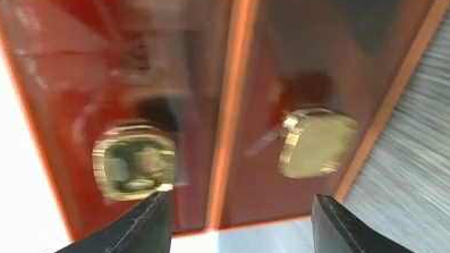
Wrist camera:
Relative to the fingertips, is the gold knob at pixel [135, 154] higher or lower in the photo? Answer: higher
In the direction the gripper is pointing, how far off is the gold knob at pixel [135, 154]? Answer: roughly 18 mm
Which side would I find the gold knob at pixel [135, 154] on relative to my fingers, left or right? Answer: left
